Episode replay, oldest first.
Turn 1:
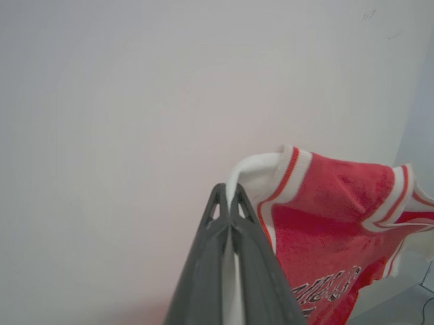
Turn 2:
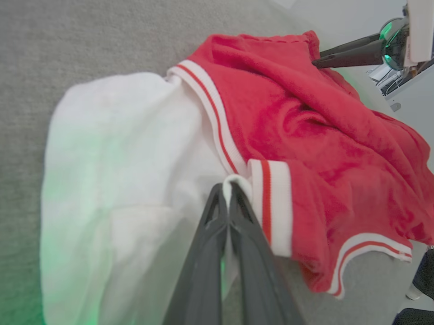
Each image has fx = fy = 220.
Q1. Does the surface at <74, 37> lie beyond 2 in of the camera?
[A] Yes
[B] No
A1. [A] Yes

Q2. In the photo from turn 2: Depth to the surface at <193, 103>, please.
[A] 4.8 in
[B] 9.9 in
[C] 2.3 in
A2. [A] 4.8 in

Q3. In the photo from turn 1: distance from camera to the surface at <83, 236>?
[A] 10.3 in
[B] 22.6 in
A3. [A] 10.3 in

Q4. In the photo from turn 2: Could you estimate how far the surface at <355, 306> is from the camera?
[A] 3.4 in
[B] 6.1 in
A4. [B] 6.1 in

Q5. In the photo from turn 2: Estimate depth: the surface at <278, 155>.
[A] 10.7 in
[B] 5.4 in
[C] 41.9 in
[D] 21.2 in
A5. [B] 5.4 in

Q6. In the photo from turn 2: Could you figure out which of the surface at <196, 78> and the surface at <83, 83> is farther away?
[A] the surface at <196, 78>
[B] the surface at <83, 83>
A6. [A] the surface at <196, 78>

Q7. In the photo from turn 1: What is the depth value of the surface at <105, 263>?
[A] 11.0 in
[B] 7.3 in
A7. [A] 11.0 in

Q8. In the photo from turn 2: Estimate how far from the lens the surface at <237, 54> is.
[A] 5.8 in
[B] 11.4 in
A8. [A] 5.8 in

